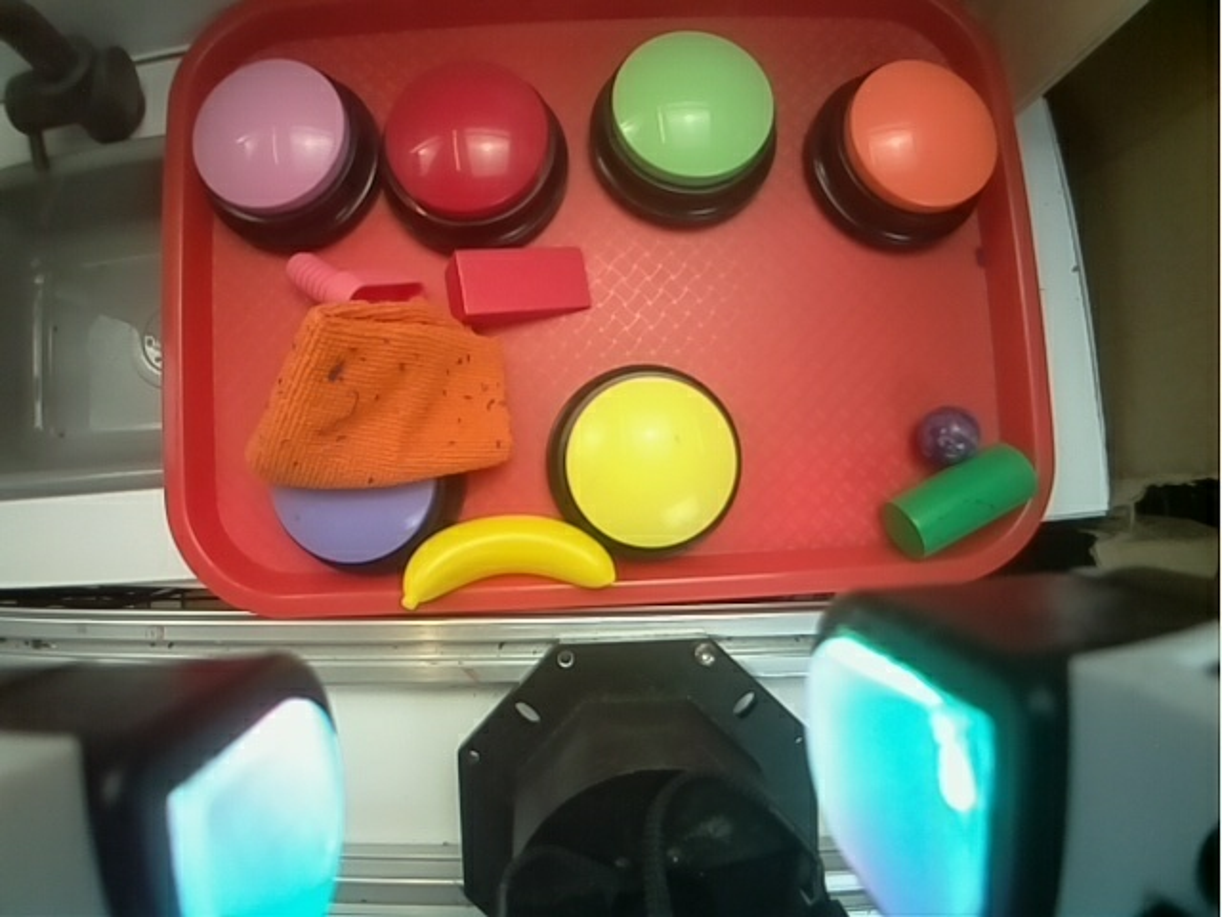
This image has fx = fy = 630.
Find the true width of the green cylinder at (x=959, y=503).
1.1 inches
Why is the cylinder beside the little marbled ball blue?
The cylinder beside the little ball is actually green, not blue.
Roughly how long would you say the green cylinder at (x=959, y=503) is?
2.7 inches
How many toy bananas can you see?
There is one toy banana.
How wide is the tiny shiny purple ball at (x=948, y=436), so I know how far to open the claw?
1.1 inches
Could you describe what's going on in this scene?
A red tray holds several colorful dome-shaped buttons along with a few small toys and a speckled orange cloth. The tray sits next to a gray sink basin, and the gripper's glowing fingers reach in from the bottom of the view.
